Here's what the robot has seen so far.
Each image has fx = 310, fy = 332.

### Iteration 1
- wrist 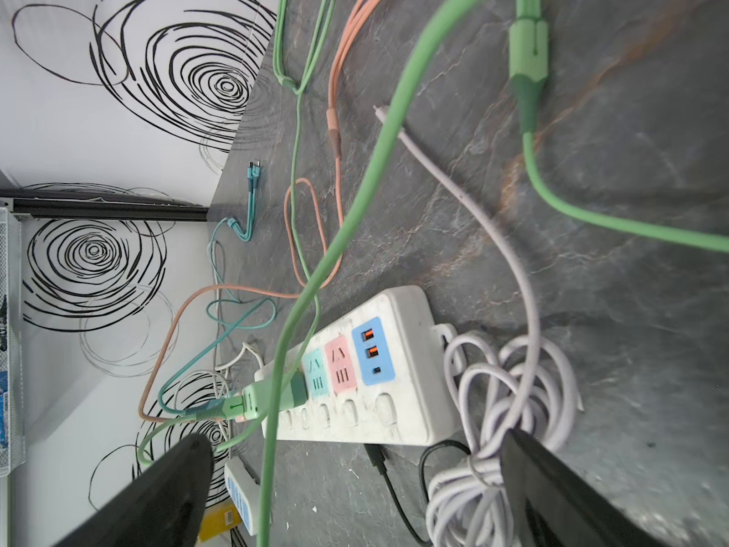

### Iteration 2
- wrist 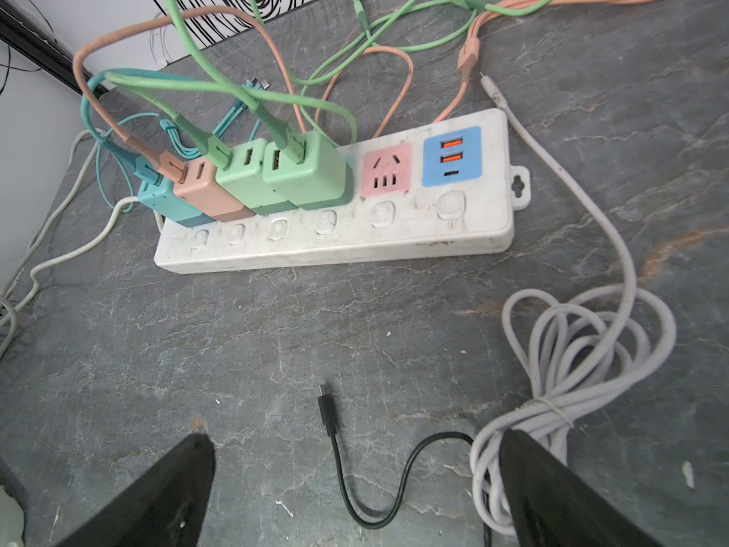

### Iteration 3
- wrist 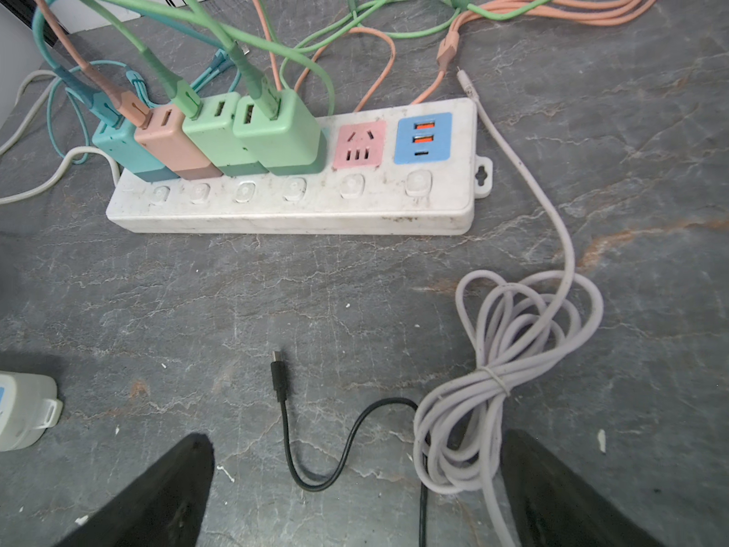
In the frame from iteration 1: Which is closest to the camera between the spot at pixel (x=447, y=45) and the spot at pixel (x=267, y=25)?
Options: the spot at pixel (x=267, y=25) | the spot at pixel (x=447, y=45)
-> the spot at pixel (x=447, y=45)
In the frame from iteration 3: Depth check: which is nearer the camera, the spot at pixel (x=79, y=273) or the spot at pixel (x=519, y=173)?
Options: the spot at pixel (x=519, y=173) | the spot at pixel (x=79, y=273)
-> the spot at pixel (x=519, y=173)
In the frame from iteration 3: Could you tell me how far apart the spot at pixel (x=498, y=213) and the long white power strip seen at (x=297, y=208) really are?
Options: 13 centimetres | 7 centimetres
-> 13 centimetres
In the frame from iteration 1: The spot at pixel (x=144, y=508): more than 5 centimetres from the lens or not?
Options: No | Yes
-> Yes
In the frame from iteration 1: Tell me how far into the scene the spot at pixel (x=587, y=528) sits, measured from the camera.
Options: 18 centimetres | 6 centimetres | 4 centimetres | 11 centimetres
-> 6 centimetres
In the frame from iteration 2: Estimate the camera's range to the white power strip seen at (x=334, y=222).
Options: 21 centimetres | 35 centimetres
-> 21 centimetres
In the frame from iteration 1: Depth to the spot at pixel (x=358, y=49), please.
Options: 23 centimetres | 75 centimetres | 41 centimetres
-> 23 centimetres
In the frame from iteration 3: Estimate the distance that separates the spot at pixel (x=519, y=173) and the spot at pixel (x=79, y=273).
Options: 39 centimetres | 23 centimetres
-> 39 centimetres
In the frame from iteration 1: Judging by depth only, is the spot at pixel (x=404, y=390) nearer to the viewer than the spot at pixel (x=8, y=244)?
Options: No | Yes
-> Yes
